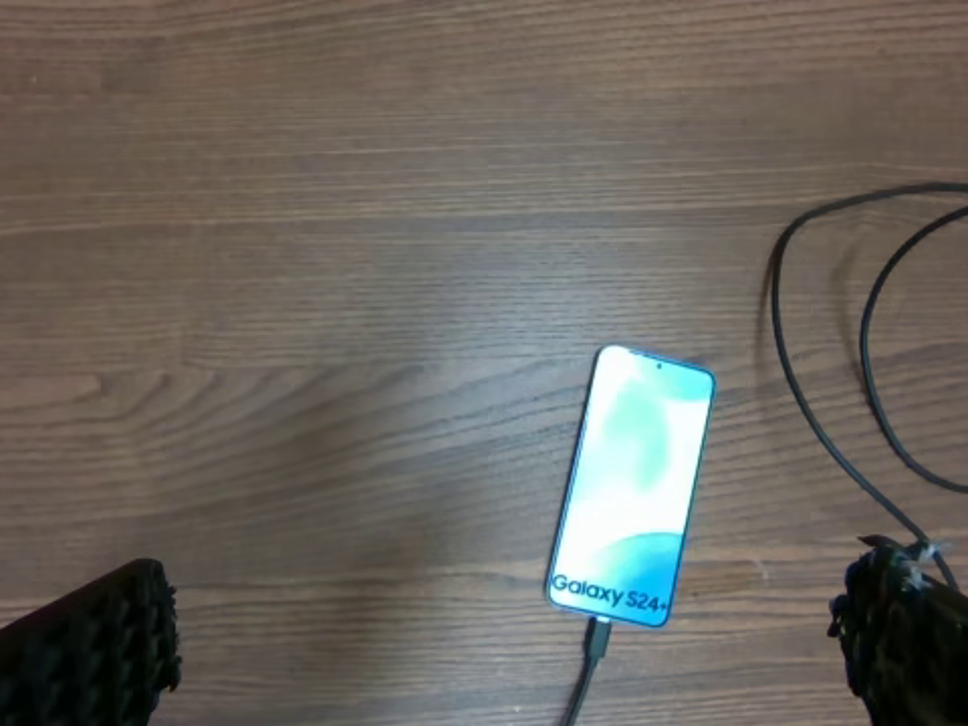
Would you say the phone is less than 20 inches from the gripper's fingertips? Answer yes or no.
Yes

